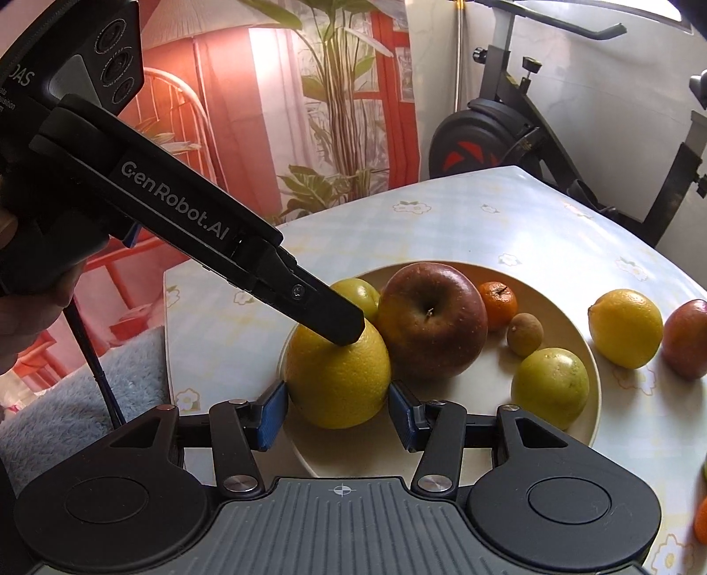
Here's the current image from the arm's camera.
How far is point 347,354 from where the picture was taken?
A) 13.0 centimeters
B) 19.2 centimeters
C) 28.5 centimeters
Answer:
A
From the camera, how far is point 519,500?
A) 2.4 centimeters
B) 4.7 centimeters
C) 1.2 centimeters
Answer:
B
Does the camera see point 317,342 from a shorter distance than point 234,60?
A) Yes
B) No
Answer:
A
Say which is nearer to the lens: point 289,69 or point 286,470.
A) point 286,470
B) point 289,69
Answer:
A
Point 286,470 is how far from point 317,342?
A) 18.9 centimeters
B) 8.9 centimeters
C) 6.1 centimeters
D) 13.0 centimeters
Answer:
B
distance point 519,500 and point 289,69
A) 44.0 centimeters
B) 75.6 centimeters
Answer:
B
